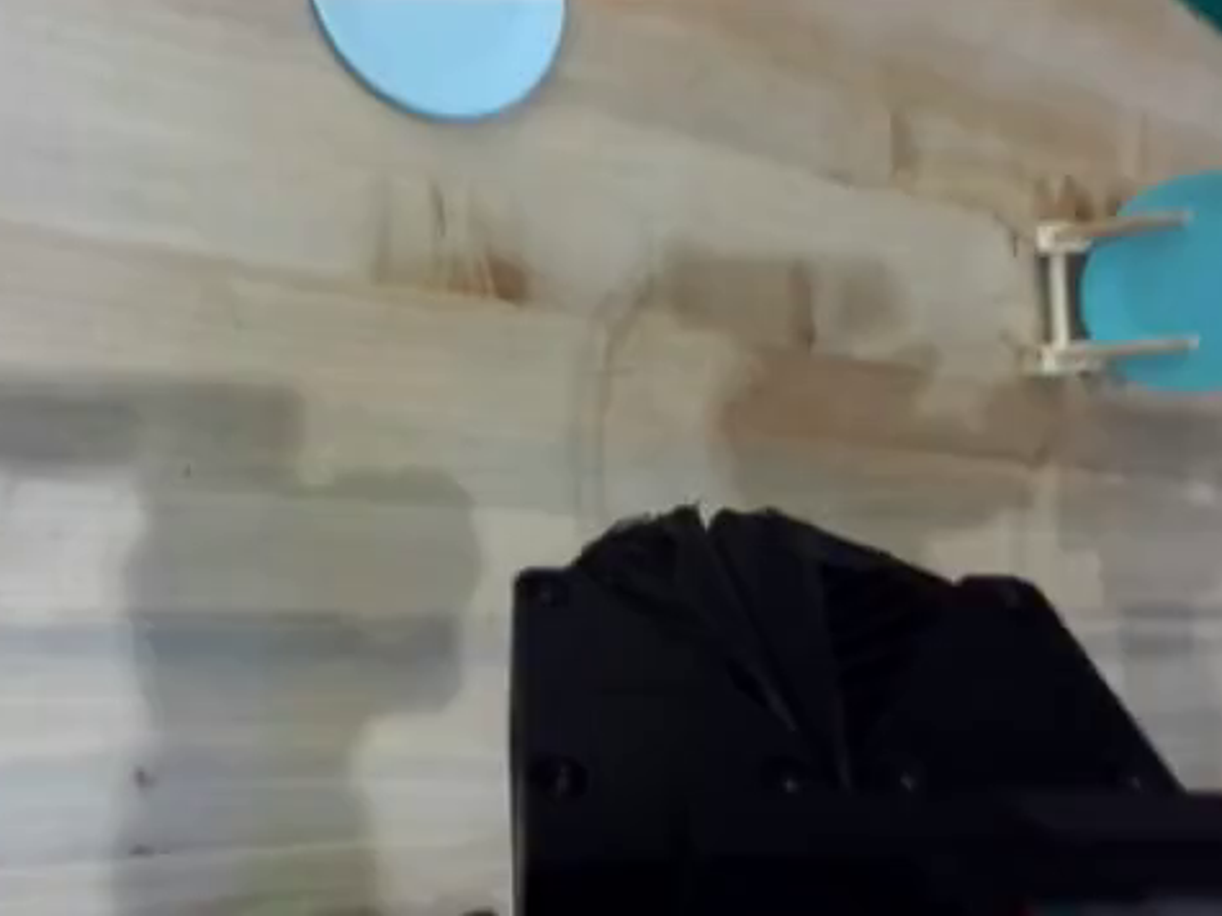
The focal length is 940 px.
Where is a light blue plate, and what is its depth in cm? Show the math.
Position in the image: (1215, 281)
Edge pixels: (1201, 173), (1201, 389)
Size in pixels = 389 - 173 = 216 px
Real size: about 11.4 cm
Distance = focal length * real size / size in pixels = 940 * 11.4 / 216 = 49.6 cm
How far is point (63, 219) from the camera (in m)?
0.35
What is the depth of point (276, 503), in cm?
37.7
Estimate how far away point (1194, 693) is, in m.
0.61
